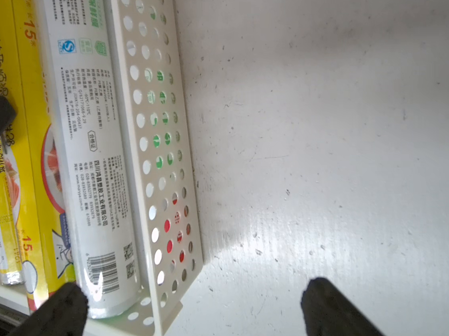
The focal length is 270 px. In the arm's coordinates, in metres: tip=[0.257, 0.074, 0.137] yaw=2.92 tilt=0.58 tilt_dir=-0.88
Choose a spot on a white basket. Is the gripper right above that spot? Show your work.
White basket: pixel (136, 329)
Where the gripper would land: (265, 197)
Offset right in the picture ≈ -0.070 m
Offset up in the picture ≈ -0.080 m
Picture right, in the arm's axes = (cos(yaw), sin(yaw)) = (cos(2.92), sin(2.92)) = (-0.976, 0.220)
Picture up, in the arm's axes = (-sin(yaw), cos(yaw)) = (-0.220, -0.976)
Move = offset right × picture right + offset up × picture up = -0.070 × (-0.976, 0.220) + (-0.080) × (-0.220, -0.976) = (0.086, 0.063) m
New position = tip + move = (0.257, 0.074) + (0.086, 0.063) = (0.343, 0.137) m
Distance to move = √(0.086² + 0.063²) = 0.107 m
Lined up (within 0.02 m)? 0.107 ≥ 0.02, so no
